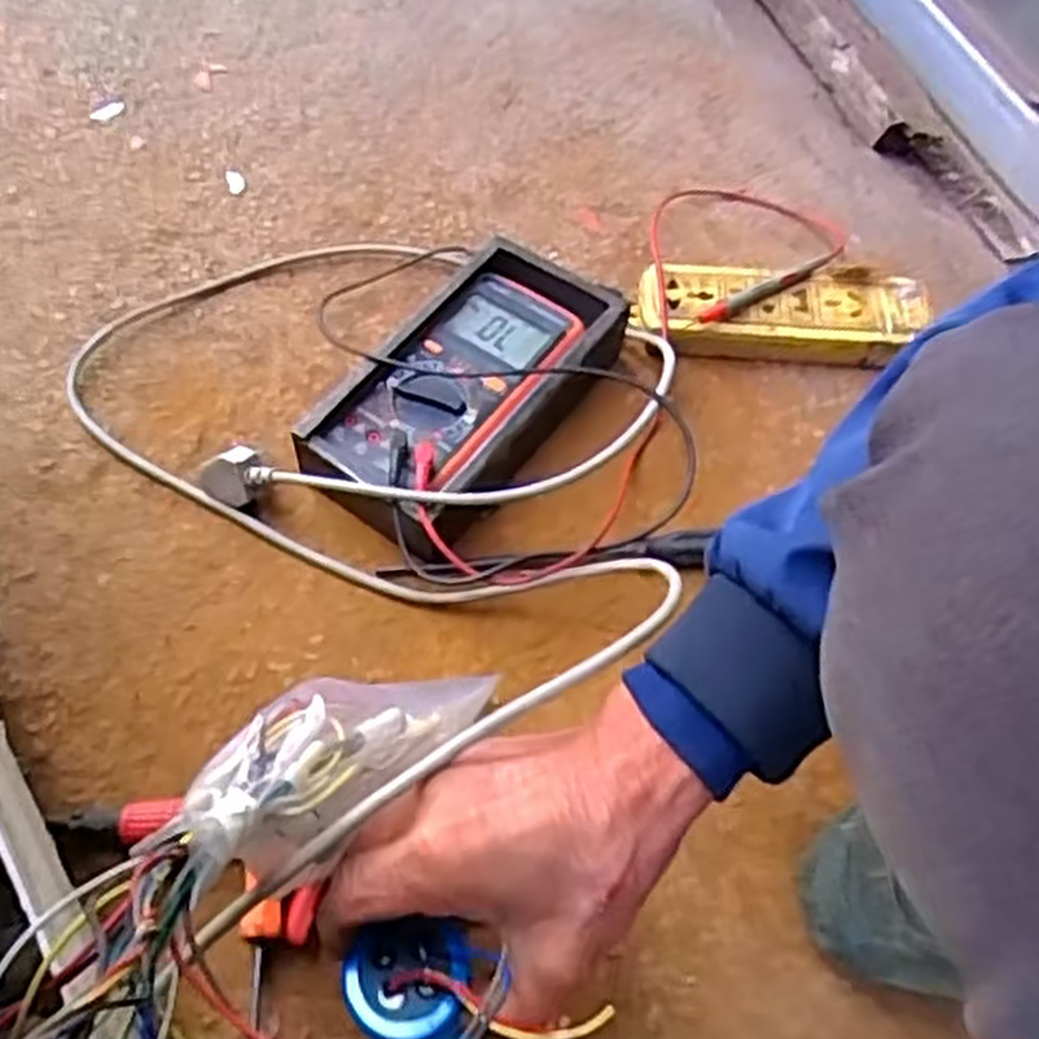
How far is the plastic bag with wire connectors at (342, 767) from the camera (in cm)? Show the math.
Edges: (199, 891), (480, 676)
Physical size: about 14.0 cm
Size in pixels = sqrt((480 - 199)^2 + (891 - 676)^2) = 354 px
Focal length: about 1010 px
Depth = focal length * physical size / size in pixels = 1010 * 14.0 / 354 = 39.9 cm
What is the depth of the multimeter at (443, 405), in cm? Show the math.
Edges: (574, 273), (353, 515)
Physical size: about 20.3 cm
Size in pixels = sqrt((574 - 353)^2 + (515 - 273)^2) = 328 px
Depth = focal length * physical size / size in pixels = 1010 * 20.3 / 328 = 62.5 cm
